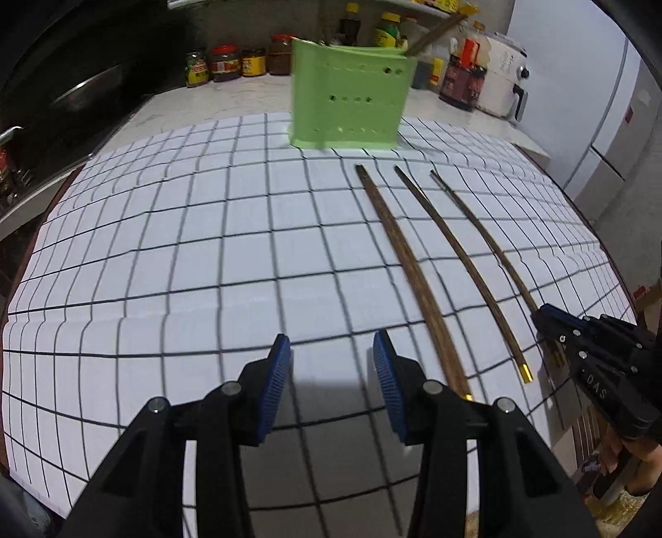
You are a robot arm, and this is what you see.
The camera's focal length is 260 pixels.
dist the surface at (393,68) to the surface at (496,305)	26.0 cm
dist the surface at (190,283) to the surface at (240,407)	11.9 cm
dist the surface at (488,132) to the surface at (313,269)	59.2 cm
